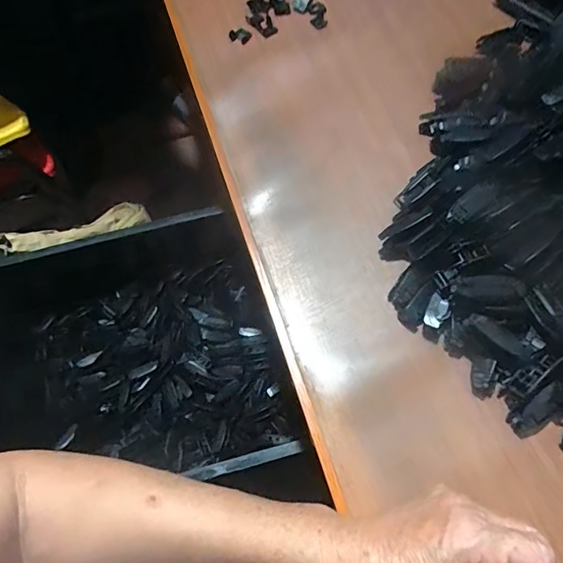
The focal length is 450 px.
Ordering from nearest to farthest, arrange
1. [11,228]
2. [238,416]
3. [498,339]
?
[498,339] → [238,416] → [11,228]

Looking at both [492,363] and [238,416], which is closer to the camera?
[492,363]

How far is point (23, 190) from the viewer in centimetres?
83.6

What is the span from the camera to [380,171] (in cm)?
43.8

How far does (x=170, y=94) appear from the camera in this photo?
1172mm

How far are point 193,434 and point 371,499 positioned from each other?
480 mm

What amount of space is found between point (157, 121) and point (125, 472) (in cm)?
114.6

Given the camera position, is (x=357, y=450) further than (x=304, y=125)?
No

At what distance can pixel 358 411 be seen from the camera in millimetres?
348

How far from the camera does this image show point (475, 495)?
31.8 cm

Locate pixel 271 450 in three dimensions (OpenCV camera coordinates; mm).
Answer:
(-14, 232, 618)

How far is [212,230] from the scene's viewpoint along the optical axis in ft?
2.71

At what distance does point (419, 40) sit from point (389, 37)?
3.7cm

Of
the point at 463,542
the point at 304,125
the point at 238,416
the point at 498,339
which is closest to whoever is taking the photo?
the point at 463,542

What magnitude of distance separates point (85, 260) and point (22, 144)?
22.7 cm

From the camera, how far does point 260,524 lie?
278mm

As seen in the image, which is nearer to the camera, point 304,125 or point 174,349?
point 304,125

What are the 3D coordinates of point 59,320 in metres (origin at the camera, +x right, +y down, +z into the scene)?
(-0.434, 0.075, 0.879)

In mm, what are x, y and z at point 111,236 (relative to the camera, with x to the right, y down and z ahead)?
(-299, -79, 792)

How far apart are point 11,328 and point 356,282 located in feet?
2.45

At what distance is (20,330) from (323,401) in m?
0.74

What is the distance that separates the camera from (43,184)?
0.85 meters

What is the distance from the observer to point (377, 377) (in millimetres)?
358
